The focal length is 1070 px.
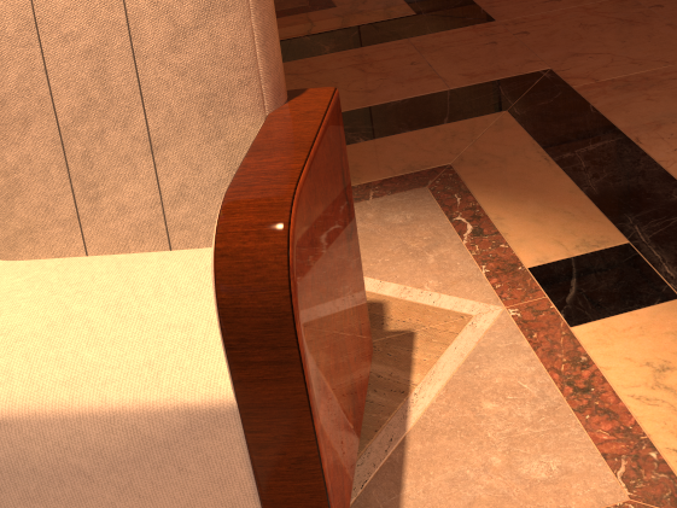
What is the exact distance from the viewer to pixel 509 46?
3.43 m

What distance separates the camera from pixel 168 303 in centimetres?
167

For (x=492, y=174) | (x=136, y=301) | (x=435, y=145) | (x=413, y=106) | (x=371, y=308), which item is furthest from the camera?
(x=413, y=106)

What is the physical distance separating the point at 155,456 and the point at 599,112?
5.92 feet

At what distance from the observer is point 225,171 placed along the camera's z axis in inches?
69.9

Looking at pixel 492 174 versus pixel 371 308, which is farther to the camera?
pixel 492 174

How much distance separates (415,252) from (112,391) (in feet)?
3.36

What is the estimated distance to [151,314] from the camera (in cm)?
165

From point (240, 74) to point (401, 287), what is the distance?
75 cm

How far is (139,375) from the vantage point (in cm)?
155

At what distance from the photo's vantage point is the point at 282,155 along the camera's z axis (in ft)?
5.18

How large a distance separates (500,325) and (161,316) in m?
0.77

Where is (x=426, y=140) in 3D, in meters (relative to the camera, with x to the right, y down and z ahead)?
(0.24, -0.31, 2.91)

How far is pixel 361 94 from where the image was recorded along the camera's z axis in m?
3.25

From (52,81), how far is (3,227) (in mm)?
292

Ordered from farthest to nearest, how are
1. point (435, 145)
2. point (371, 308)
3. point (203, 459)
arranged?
point (435, 145) → point (371, 308) → point (203, 459)

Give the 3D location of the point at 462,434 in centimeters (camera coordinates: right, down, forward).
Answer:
(22, 32, 189)

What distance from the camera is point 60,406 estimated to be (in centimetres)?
155

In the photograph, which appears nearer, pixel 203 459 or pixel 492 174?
pixel 203 459

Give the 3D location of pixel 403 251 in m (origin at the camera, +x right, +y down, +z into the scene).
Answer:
(0.15, -0.01, 2.44)

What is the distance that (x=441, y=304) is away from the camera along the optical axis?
2235mm

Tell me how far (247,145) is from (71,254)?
0.36 metres

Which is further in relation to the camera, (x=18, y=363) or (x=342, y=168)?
(x=342, y=168)
